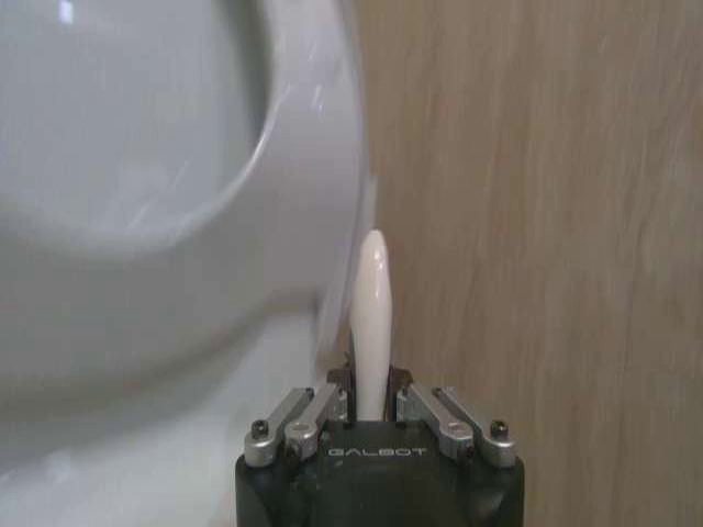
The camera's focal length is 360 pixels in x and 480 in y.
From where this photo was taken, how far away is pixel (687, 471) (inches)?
13.1 in
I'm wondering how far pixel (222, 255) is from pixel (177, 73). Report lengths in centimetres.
12.2 cm
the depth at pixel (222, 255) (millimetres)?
241 mm
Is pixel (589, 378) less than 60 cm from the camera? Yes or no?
Yes
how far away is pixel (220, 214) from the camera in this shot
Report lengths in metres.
0.233 m
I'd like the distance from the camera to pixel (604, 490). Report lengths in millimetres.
375 mm
